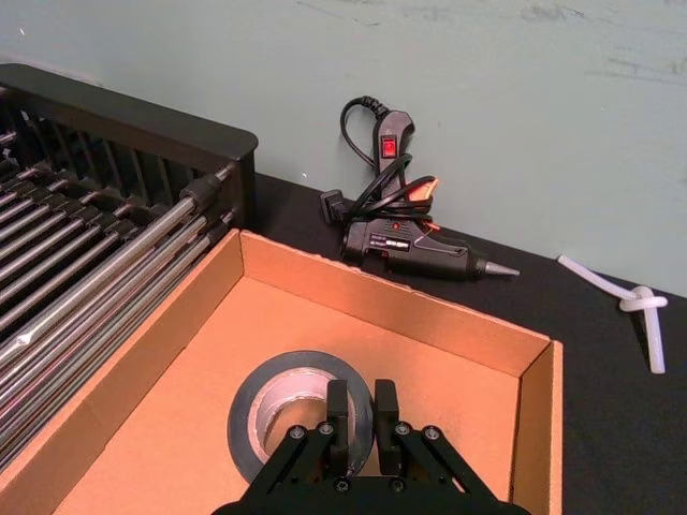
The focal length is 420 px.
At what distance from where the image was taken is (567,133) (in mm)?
267

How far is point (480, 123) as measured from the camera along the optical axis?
0.28m

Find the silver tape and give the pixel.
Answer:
[268,406]

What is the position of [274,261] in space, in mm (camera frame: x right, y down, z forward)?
(-46, -2, 270)

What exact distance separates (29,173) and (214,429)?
0.27 m

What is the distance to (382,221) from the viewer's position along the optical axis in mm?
295

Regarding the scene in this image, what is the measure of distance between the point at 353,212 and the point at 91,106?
0.596ft

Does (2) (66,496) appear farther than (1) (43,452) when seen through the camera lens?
Yes

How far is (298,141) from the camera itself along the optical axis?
0.35m

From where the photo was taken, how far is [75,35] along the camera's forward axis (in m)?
0.37

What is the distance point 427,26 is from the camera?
25.9 centimetres

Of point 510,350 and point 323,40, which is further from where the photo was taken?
point 323,40

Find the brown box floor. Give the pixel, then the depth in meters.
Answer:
[322, 321], 0.270 meters

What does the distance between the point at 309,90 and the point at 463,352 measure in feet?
0.71

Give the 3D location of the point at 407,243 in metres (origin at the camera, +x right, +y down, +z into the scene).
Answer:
(0.042, -0.014, 0.293)

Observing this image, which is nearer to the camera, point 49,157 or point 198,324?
point 198,324

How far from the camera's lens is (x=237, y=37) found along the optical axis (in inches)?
12.30

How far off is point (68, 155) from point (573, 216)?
37.0 centimetres

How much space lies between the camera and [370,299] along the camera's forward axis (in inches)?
10.16
